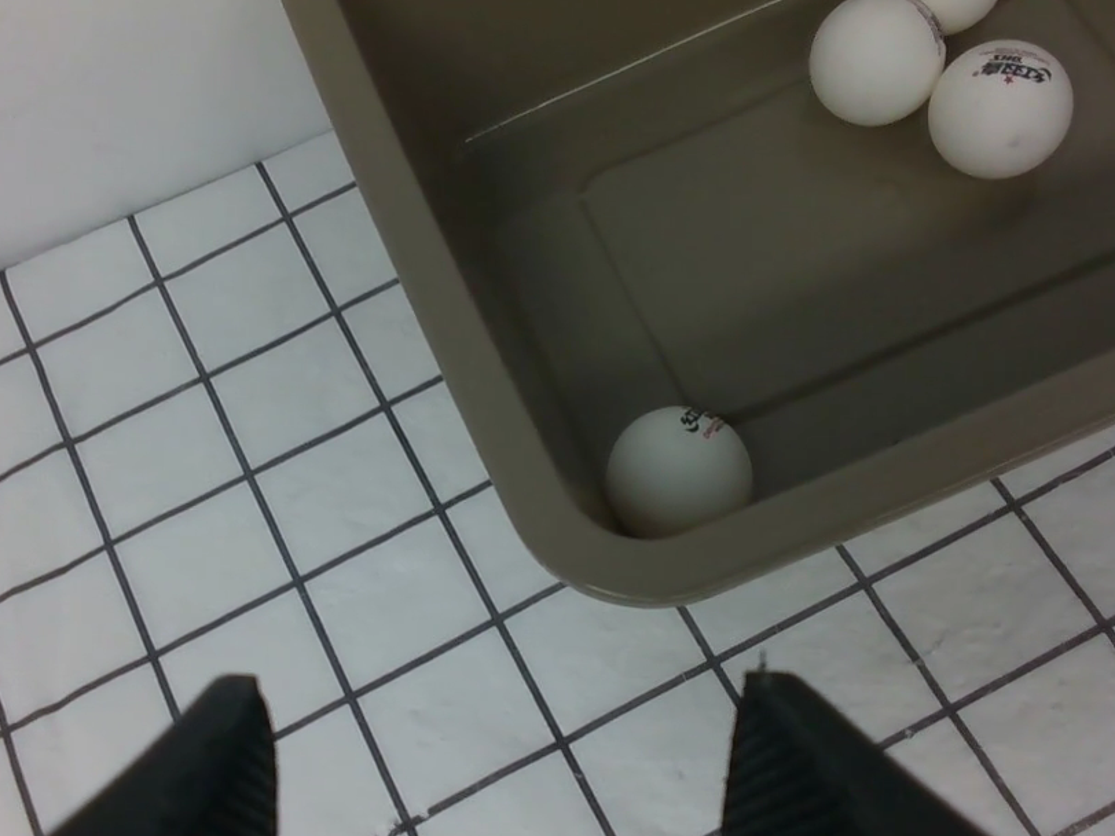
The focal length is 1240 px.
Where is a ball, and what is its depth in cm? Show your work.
Location: (879, 50)
Edge pixels: (816, 31), (933, 83)
Size in pixels = √((933 - 816)² + (83 - 31)²) = 128 px
Real size ≈ 4.0 cm
Depth = focal length × real size / size in pixels = 1240 × 4.0 / 128 = 38.8 cm
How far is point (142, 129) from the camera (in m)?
0.400
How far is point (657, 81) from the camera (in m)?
0.421
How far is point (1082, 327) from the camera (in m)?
0.369
